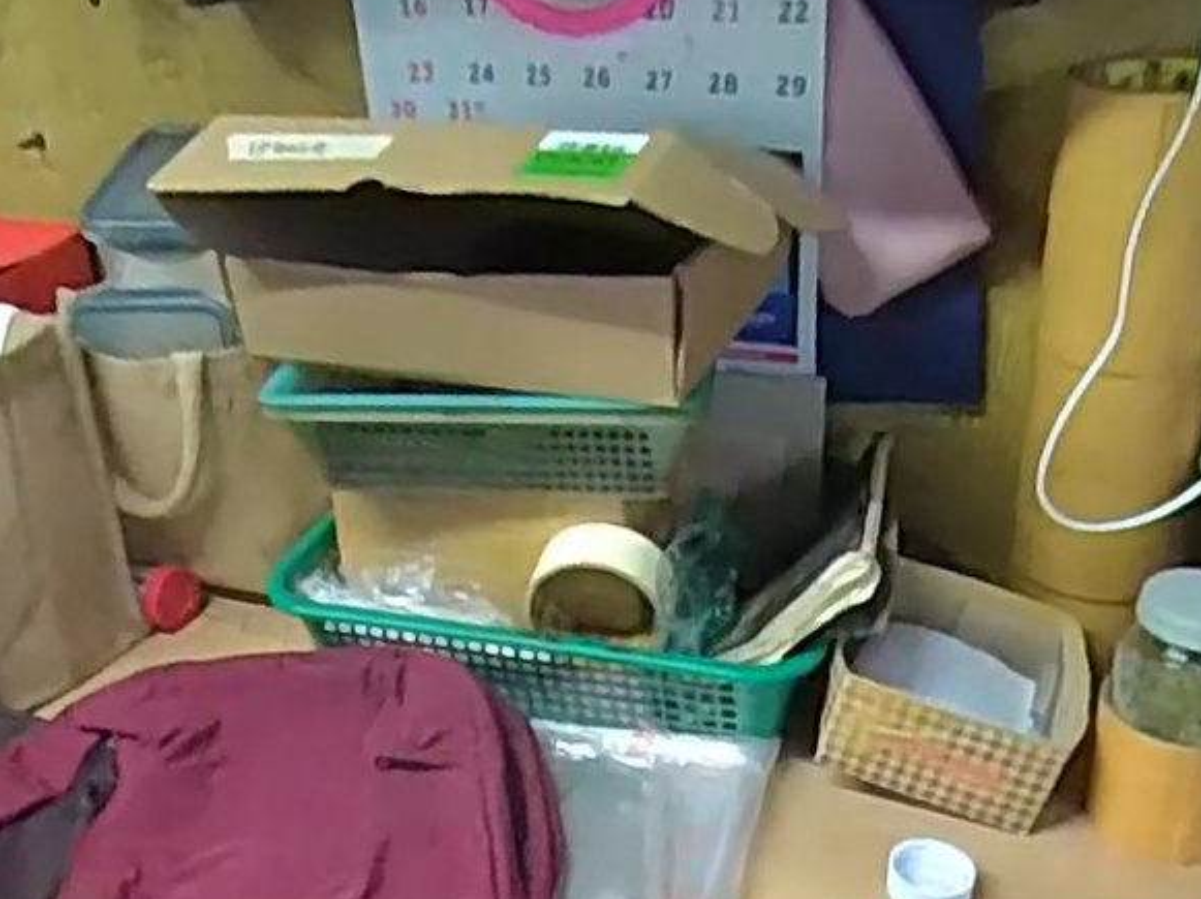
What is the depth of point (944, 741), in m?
0.72
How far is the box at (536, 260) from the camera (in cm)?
67.2
